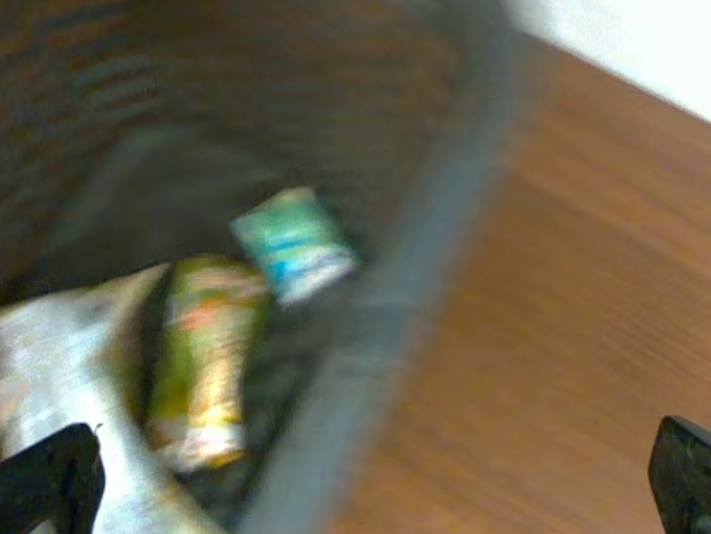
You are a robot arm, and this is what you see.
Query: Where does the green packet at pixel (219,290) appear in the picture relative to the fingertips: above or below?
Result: above
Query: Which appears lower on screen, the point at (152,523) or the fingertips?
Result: the point at (152,523)
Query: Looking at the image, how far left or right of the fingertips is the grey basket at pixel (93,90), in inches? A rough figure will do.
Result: 9in to the left
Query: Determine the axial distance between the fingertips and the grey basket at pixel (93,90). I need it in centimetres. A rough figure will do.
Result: 36cm
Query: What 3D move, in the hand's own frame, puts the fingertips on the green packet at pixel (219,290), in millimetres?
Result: 109mm to the left, 116mm down, 258mm forward
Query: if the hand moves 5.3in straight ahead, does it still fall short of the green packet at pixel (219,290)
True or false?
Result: true
